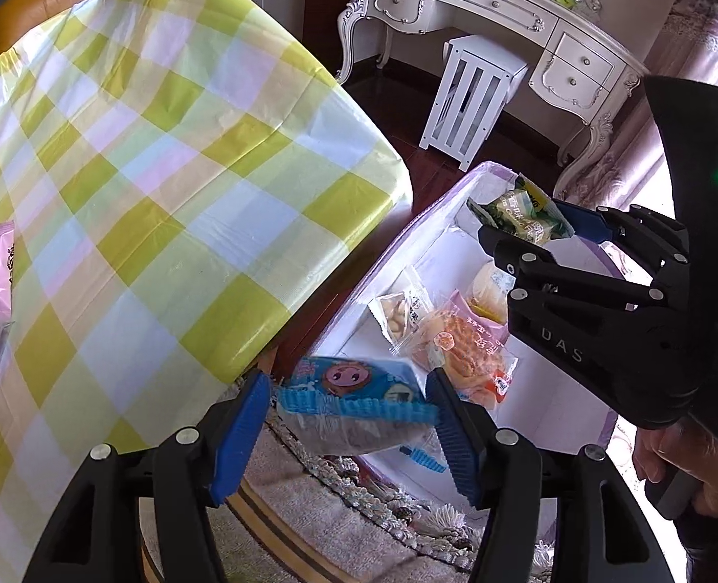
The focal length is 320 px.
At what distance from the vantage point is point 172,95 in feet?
0.729

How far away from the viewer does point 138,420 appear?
0.429ft

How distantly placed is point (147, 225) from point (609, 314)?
26.0 centimetres

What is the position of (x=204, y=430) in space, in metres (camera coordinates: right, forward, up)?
(-0.042, 0.073, -0.038)

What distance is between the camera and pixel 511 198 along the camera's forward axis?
0.540ft

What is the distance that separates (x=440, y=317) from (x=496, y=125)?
1.582m

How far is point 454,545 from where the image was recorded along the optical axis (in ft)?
0.367

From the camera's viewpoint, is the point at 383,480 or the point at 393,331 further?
the point at 393,331

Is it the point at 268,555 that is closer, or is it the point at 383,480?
the point at 268,555

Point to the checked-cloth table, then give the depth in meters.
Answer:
(142,186), 0.196 meters

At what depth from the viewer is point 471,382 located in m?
0.274

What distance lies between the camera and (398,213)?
24.7cm

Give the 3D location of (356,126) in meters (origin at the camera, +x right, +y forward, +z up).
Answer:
(-0.001, 0.230, 0.133)

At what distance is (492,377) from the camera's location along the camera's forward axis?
0.878ft

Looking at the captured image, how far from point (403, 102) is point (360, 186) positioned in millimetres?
1453

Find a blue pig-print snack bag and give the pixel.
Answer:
[358, 391]

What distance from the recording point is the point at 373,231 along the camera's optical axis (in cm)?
22.7

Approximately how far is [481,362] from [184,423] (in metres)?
0.249

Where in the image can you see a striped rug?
(295,544)

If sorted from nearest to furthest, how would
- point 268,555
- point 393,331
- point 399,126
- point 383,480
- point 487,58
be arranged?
point 268,555 → point 383,480 → point 393,331 → point 487,58 → point 399,126
